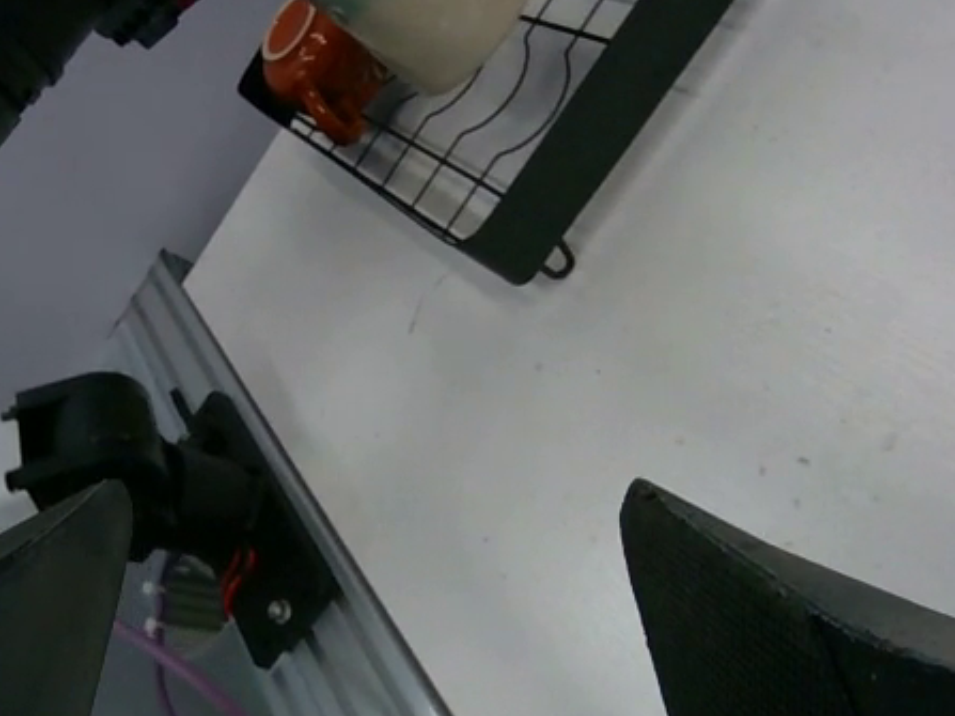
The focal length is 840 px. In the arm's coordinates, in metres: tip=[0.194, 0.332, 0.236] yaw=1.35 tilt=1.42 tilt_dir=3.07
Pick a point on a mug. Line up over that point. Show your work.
Mug: pixel (321, 73)
Spot straight below the gripper: (823, 649)
Offset right in the image ≈ -0.184 m
Offset up in the image ≈ 0.354 m
Image right, in the arm's axes = (cos(yaw), sin(yaw)) = (cos(1.35), sin(1.35)) = (0.219, 0.976)
Image up, in the arm's axes = (-sin(yaw), cos(yaw)) = (-0.976, 0.219)
Move = offset right × image right + offset up × image up = -0.184 × (0.219, 0.976) + 0.354 × (-0.976, 0.219) = (-0.386, -0.102) m
Target = tip + move = (0.194, 0.332) + (-0.386, -0.102) = (-0.192, 0.230) m
Length of the move = √((-0.386)² + (-0.102)²) = 0.399 m
Lined up to begin with (within 0.02 m)? 0.399 ≥ 0.02, so no
